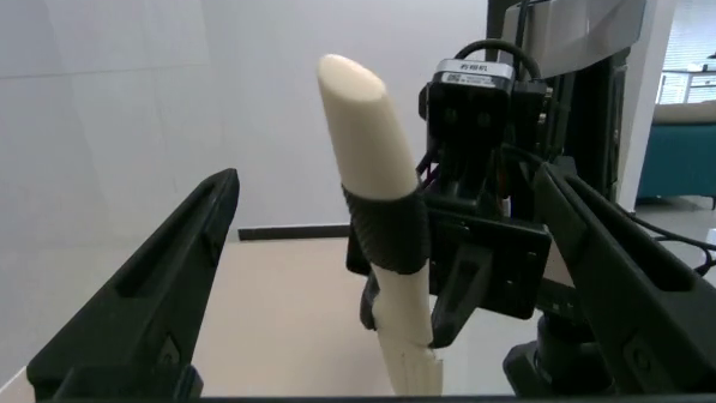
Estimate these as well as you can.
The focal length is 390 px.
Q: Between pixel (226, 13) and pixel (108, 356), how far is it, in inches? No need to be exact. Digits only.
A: 45
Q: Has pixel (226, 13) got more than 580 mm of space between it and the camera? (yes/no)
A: yes
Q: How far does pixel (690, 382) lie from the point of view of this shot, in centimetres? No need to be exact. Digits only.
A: 7
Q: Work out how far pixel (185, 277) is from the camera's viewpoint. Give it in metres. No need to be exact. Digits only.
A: 0.09
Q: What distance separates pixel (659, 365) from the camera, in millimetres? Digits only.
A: 74
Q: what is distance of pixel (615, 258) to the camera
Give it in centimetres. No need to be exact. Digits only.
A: 9
